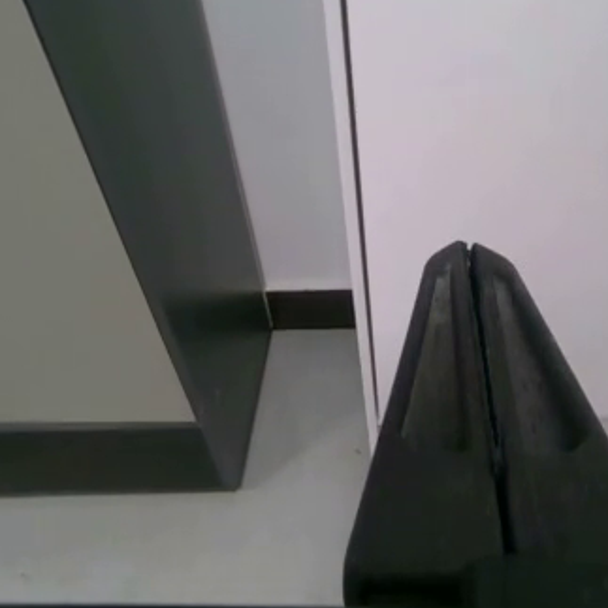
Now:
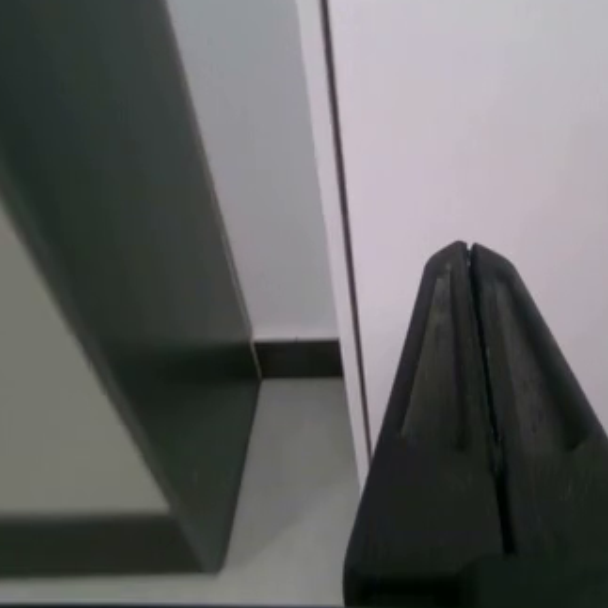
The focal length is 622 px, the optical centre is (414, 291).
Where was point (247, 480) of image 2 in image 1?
[261, 415]
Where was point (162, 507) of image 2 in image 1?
[190, 418]
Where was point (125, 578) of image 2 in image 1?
[152, 495]
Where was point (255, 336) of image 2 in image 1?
[267, 286]
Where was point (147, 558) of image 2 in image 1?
[174, 474]
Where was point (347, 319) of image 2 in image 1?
[357, 229]
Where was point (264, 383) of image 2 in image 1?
[275, 332]
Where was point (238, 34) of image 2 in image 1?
[258, 1]
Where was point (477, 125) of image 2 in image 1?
[464, 53]
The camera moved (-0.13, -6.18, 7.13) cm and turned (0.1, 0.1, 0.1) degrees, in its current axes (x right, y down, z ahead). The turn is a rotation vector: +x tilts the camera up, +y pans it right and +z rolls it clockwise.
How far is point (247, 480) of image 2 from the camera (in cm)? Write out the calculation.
In image 1: (261, 415)
Lens distortion: small
Without the rotation = (261, 415) rotated by (-0.1, -0.1, -0.1) degrees = (260, 416)
Parallax in y = 416 − 480 = -64 px
Pixels from centre = 416 − 291 = 125 px
Depth = (focal length × move down − pixels from centre × move ahead) ÷ parallax = (622 × (-6.18) − 125 × 7.13) ÷ (-64) = (-3843.96 − 891.25) ÷ (-64) = -4735.21 ÷ (-64) = 74.0 cm
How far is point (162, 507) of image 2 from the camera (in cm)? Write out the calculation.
In image 1: (190, 418)
Lens distortion: small
Without the rotation = (190, 418) rotated by (-0.1, -0.1, -0.1) degrees = (189, 420)
Parallax in y = 420 − 507 = -87 px
Pixels from centre = 420 − 291 = 129 px
Depth = (focal length × move down − pixels from centre × move ahead) ÷ parallax = (622 × (-6.18) − 129 × 7.13) ÷ (-87) = (-3843.96 − 919.77) ÷ (-87) = -4763.73 ÷ (-87) = 54.8 cm
